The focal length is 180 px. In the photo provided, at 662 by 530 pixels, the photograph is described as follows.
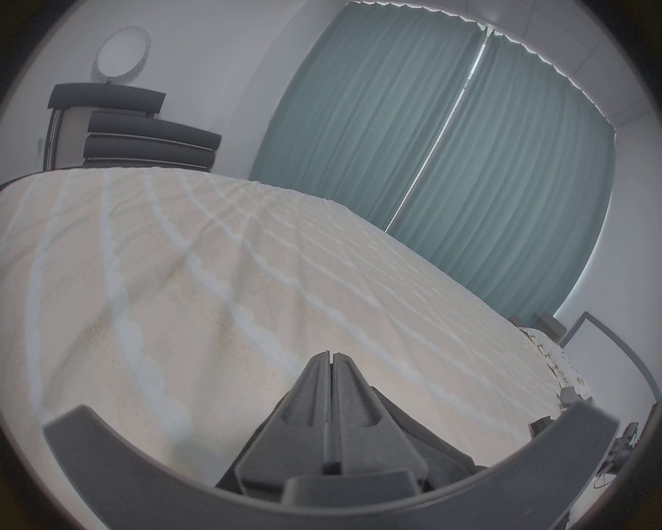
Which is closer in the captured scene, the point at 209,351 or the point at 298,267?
the point at 209,351

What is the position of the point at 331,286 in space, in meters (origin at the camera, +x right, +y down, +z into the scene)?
(0.002, 0.027, 0.231)

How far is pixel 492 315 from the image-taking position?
0.652 metres

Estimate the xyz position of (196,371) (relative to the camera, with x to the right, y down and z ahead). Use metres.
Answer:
(-0.076, 0.060, 0.078)

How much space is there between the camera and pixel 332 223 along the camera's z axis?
548mm

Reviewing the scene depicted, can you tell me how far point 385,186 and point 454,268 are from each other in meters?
0.810

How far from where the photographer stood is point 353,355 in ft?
0.486

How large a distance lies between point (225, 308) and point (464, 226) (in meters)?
1.467

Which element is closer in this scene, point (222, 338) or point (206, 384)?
point (206, 384)

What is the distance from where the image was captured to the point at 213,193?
1.009ft

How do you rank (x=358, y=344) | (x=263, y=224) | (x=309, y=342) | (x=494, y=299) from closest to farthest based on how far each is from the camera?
(x=309, y=342) → (x=358, y=344) → (x=263, y=224) → (x=494, y=299)

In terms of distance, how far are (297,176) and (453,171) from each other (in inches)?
53.25

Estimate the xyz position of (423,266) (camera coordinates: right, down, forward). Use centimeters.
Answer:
(39.3, 0.6, 70.3)

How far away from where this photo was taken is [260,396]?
8.6 cm

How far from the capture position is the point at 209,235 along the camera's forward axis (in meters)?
0.194

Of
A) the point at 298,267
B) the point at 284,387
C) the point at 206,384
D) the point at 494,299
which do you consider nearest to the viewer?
the point at 206,384

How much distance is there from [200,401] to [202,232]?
19.2cm

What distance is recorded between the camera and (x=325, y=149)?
144.3cm

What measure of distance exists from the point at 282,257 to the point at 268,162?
6.359 feet

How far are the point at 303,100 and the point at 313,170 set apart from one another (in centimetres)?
78.3

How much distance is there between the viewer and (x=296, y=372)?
110 millimetres

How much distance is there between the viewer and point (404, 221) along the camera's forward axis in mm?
1270

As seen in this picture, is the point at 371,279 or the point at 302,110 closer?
the point at 371,279
